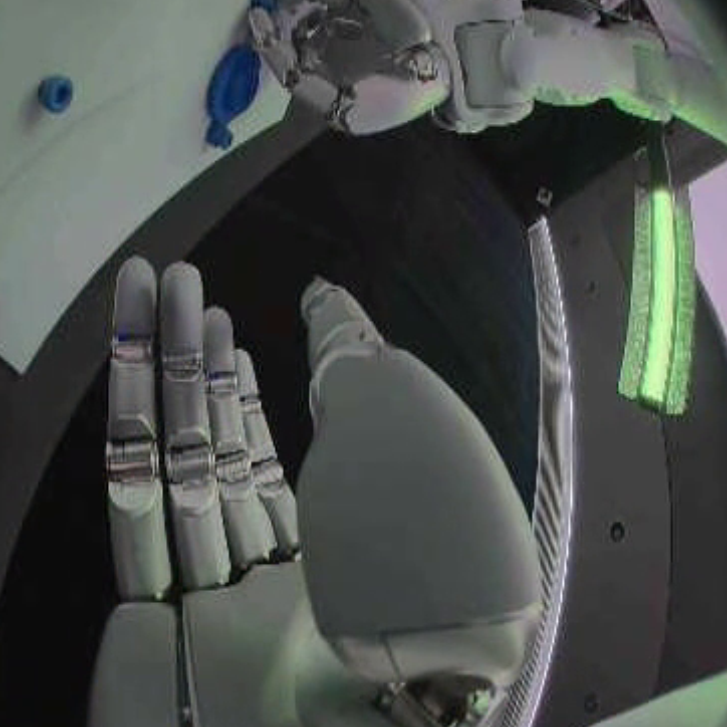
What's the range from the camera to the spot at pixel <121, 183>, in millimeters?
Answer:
About 127 mm
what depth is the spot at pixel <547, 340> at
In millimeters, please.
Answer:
About 2149 mm
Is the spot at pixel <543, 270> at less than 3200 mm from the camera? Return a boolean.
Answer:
True
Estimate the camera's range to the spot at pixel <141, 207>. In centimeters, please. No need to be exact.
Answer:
About 16 cm
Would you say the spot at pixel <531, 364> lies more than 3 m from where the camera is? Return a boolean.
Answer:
False
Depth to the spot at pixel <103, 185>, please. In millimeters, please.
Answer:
About 111 mm
